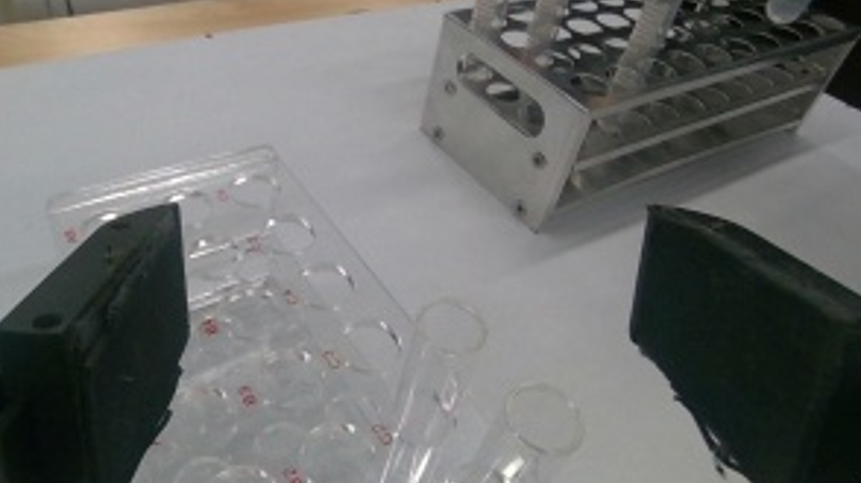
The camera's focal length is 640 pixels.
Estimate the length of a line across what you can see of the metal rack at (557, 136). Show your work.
Real size ≈ 25.5 cm
Opposite edges: (429, 131), (837, 67)
Size in the image = √((837 − 429)² + (131 − 67)²) = 413 px
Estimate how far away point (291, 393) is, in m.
0.161
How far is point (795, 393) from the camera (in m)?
0.071
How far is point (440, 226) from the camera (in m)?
0.318
